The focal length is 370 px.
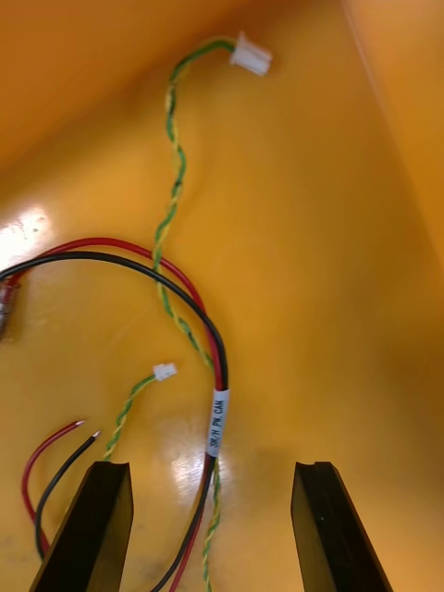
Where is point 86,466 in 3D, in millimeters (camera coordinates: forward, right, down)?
(120, -42, 56)

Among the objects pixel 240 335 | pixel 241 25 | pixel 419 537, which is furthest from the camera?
pixel 419 537

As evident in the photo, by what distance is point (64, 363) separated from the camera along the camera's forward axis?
4.23 inches

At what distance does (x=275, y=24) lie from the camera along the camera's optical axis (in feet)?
0.266

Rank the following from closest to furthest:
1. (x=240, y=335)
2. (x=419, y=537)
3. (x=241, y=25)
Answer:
1. (x=241, y=25)
2. (x=240, y=335)
3. (x=419, y=537)

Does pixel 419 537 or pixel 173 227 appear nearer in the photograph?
pixel 173 227

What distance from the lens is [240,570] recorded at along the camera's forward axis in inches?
5.33

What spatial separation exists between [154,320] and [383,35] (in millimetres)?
86

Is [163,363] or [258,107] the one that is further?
[163,363]

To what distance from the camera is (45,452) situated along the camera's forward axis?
11.8 centimetres

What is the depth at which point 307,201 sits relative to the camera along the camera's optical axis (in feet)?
0.307

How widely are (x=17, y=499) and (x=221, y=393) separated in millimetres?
83

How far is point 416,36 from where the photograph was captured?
0.070 metres

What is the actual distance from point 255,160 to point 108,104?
3.8cm

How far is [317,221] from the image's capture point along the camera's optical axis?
0.095m

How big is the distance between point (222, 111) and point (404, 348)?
3.26 inches

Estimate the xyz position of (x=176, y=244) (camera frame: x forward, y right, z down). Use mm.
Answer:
(97, -10, -13)

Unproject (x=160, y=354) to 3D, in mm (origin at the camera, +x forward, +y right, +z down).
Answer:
(107, -16, 17)

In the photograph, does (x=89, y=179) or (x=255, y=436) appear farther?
(x=255, y=436)

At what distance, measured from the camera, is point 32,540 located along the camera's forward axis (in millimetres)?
130

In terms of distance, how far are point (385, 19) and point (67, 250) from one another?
90mm

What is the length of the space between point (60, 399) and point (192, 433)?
1.66 inches

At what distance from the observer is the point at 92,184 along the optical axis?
0.092 m
